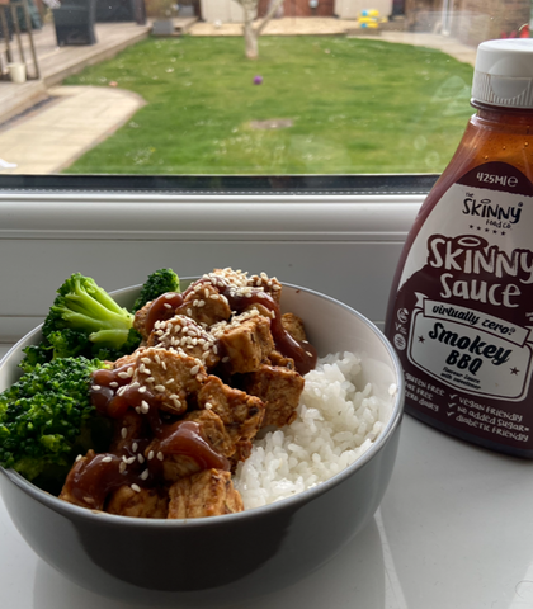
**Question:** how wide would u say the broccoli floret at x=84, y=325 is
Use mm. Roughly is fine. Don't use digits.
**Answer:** Forty-eight millimetres

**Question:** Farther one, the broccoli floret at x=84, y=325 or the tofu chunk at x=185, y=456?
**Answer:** The broccoli floret

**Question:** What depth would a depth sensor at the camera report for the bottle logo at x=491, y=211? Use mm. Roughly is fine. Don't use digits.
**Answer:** Three hundred seventy-eight millimetres

